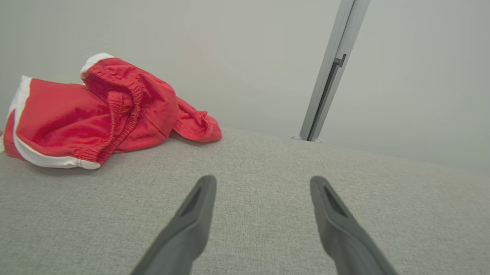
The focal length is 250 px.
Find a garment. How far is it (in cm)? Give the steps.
Pixel: (95, 112)
Edge pixels: (4, 133), (175, 93)
Size in pixels = √((175 − 4)² + (133 − 93)²) = 176 px
Physical size ≈ 21.1 cm
Distance = focal length × physical size ÷ size in pixels = 250 × 21.1 ÷ 176 = 30.0 cm
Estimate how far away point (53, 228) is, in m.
0.21
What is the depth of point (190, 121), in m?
0.41
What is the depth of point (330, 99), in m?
0.73
